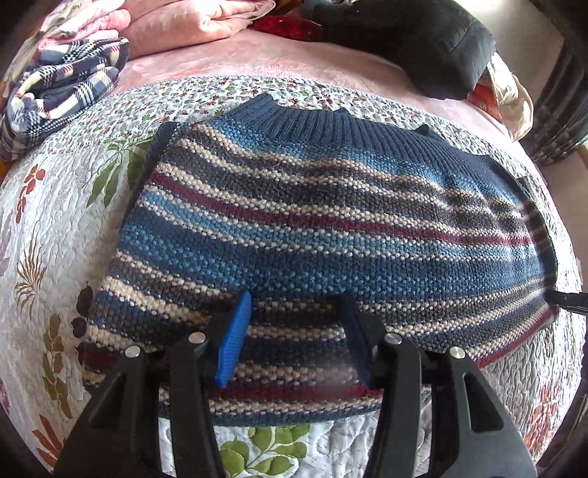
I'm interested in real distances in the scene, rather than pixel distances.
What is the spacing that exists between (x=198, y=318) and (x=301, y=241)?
0.075m

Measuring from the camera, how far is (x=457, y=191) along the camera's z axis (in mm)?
170

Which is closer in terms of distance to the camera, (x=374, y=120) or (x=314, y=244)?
(x=314, y=244)

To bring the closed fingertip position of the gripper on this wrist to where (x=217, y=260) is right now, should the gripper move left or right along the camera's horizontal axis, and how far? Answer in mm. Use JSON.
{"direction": "left", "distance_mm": 46}

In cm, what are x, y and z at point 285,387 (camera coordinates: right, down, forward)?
(-0.5, 7.4, 9.8)

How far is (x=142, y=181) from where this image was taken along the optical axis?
15.0 cm

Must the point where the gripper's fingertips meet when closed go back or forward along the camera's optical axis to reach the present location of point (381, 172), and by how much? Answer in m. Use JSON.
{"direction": "forward", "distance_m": 0.035}

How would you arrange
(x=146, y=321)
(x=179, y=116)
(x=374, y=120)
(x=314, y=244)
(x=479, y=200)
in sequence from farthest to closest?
(x=374, y=120), (x=179, y=116), (x=479, y=200), (x=314, y=244), (x=146, y=321)

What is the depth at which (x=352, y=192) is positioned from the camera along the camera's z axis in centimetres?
15.1

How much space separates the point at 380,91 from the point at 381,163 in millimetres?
277

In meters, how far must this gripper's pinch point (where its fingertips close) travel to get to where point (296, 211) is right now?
0.057

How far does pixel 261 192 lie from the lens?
0.492 ft

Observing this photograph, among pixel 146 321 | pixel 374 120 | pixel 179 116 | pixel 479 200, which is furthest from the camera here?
pixel 374 120

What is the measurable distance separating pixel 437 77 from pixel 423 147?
11.20 inches

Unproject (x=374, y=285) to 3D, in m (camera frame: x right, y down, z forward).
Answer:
(0.047, 0.025, 0.127)

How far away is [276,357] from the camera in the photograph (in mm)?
106

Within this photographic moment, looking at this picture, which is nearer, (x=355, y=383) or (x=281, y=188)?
(x=355, y=383)

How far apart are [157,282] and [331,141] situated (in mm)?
168

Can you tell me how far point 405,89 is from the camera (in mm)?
357

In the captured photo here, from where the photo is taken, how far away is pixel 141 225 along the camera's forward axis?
0.116 m

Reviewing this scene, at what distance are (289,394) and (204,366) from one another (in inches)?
2.17

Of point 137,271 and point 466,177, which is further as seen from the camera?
point 466,177

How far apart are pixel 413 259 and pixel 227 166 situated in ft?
0.483

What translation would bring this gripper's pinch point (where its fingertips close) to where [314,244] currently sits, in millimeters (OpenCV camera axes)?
(12, -34, 6)

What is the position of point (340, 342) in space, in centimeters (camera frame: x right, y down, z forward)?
(2.4, 5.4, 11.2)

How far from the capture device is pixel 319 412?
94mm

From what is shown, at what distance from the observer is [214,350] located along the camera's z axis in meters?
0.071
